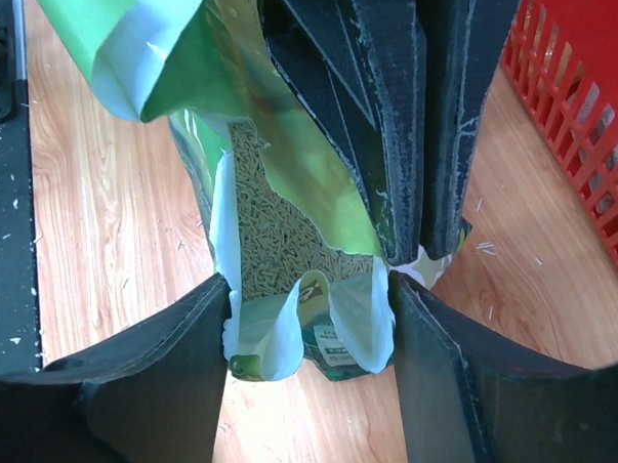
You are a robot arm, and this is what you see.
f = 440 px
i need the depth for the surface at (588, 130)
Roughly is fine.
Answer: 254 mm.
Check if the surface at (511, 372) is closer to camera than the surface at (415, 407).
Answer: Yes.
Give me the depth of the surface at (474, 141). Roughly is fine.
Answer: 100 mm.
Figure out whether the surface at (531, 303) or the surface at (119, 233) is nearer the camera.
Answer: The surface at (531, 303).
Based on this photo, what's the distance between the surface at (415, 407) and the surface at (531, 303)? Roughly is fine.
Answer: 234 mm.
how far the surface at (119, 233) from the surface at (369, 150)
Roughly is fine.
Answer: 344 mm.
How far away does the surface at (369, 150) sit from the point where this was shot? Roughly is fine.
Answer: 112 mm.
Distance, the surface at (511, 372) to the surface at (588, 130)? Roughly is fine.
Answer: 248 mm.
